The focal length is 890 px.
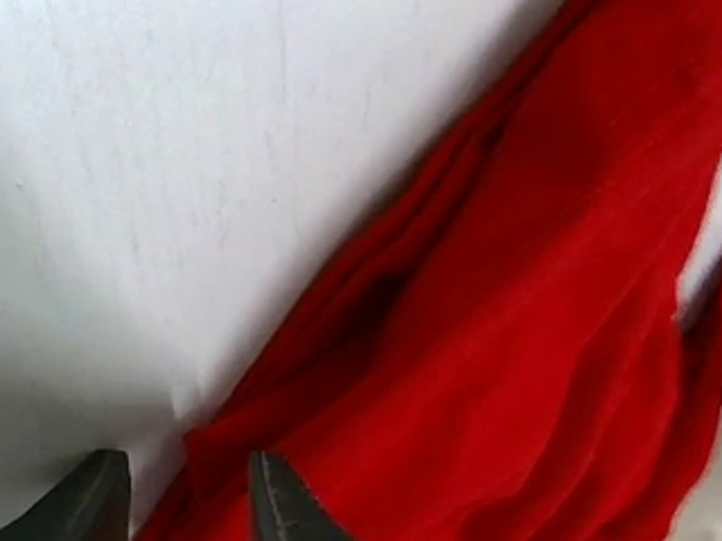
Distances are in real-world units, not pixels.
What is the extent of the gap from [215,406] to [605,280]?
95 millimetres

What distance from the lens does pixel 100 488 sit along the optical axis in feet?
0.380

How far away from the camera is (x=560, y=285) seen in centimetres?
19.4

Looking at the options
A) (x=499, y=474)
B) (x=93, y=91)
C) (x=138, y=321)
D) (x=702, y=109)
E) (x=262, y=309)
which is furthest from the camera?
(x=499, y=474)

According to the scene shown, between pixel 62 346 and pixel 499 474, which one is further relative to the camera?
pixel 499 474

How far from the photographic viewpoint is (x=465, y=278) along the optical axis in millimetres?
166

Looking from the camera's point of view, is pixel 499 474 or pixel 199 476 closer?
pixel 199 476

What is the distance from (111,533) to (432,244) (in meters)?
0.079

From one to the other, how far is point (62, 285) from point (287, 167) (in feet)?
0.133

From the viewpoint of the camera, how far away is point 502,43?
0.165m

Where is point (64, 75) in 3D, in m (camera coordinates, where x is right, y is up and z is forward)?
(-0.033, 0.022, 0.096)

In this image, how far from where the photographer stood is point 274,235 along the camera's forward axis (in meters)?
0.143

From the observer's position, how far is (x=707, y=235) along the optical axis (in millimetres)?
360

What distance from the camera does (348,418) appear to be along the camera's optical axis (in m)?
0.163

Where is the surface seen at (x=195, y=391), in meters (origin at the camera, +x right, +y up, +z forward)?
(-0.029, -0.021, 0.151)

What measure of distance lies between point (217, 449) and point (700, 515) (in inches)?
29.31

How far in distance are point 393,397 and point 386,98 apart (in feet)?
0.177

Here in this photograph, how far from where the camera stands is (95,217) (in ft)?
0.365

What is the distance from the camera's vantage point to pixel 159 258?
125mm

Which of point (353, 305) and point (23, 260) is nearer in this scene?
point (23, 260)

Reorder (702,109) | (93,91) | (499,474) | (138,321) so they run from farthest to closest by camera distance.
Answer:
(499,474)
(702,109)
(138,321)
(93,91)

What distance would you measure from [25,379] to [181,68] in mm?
47

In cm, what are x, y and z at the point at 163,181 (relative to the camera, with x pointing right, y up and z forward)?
(-2.6, 1.2, 11.7)
